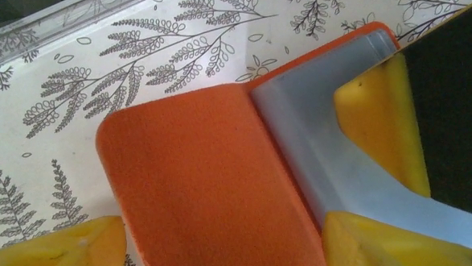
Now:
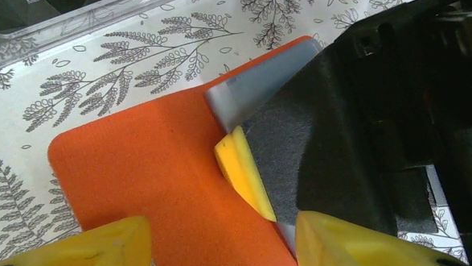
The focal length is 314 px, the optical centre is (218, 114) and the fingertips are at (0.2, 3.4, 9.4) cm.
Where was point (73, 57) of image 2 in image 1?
[77, 51]
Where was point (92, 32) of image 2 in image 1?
[98, 21]
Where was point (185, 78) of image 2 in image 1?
[205, 73]
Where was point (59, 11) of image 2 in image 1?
out of view
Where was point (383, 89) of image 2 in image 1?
out of view
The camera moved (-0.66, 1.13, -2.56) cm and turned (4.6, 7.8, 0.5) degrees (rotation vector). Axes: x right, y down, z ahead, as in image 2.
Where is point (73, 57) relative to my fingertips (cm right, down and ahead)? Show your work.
Match in image 1: (77, 51)
Lens distortion: small
With the camera's turn undone = (77, 51) rotated by (-4.6, -7.8, -0.5) degrees = (24, 75)
Shift in x = 24 - 73 = -49 px
Pixels from centre = 24 - 218 = -194 px
Depth = (focal length * move right - pixels from centre * move ahead) / shift = (314 * (-0.66) - (-194) * (-2.56)) / (-49) = (-207.24 - 496.64) / (-49) = -703.88 / (-49) = 14.4 cm
Right of the camera = (x - centre x) * depth / focal length = (73 - 218) * 14.4 / 314 = -6.6 cm
Down from the camera = (y - centre y) * depth / focal length = (57 - 114) * 14.4 / 314 = -2.6 cm
From the fingertips = (right, down, depth) - fingertips = (-6.6, -2.6, 14.4) - (0.2, 3.4, 9.4) = (-6.8, -6.0, 5.0) cm
Between the fingers? no
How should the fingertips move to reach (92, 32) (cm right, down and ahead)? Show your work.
Match in image 1: (98, 21)
Lens distortion: small
With the camera's turn undone = (98, 21) rotated by (-4.6, -7.8, -0.5) degrees = (48, 44)
Shift in x = 48 - 92 = -44 px
Pixels from centre = 48 - 218 = -170 px
Depth = (focal length * move right - pixels from centre * move ahead) / shift = (314 * (-0.66) - (-170) * (-2.56)) / (-44) = (-207.24 - 435.2) / (-44) = -642.44 / (-44) = 14.6 cm
Right of the camera = (x - centre x) * depth / focal length = (92 - 218) * 14.6 / 314 = -5.9 cm
Down from the camera = (y - centre y) * depth / focal length = (32 - 114) * 14.6 / 314 = -3.8 cm
From the fingertips = (right, down, depth) - fingertips = (-5.9, -3.8, 14.6) - (0.2, 3.4, 9.4) = (-6.1, -7.2, 5.2) cm
Between the fingers? no
